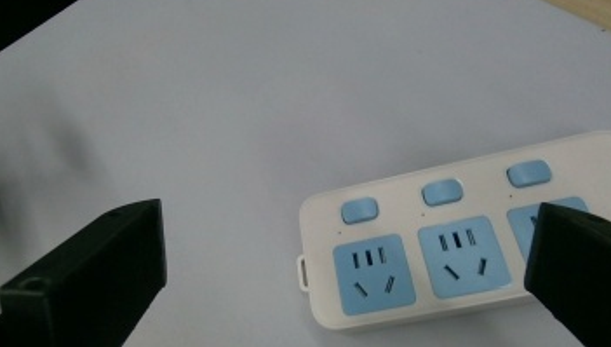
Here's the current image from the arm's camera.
pixel of the power strip = column 476, row 227
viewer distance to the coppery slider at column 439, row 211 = can't see any coppery slider
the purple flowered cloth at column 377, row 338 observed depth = no purple flowered cloth in this image
